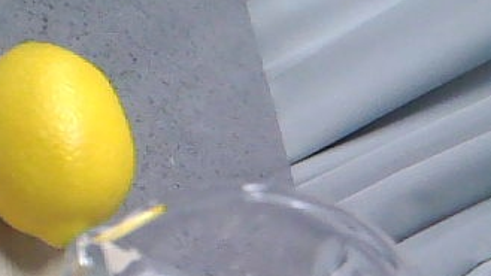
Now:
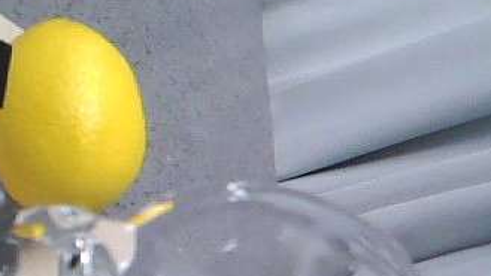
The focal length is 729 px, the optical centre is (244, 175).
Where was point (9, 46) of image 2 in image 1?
out of view
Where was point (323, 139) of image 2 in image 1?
[327, 114]
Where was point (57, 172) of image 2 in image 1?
[47, 193]
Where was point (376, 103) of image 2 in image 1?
[374, 69]
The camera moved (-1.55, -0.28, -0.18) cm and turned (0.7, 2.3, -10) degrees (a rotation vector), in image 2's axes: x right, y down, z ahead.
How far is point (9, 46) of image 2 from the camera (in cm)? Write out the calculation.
Match in image 1: out of view, so can't triangulate
Depth by eye ~ 19.6 cm
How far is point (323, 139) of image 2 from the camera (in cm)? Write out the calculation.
Match in image 1: (327, 114)
Lens distortion: small
Without the rotation = (327, 114) rotated by (-0.7, -2.3, 10) degrees = (306, 136)
Shift in x = 306 - 323 = -17 px
Pixels from centre = 306 - 244 = 62 px
Depth = (focal length * move right - pixels from centre * move ahead) / shift = (729 * (-1.55) - 62 * (-0.18)) / (-17) = (-1129.95 - (-11.16)) / (-17) = -1118.79 / (-17) = 65.8 cm
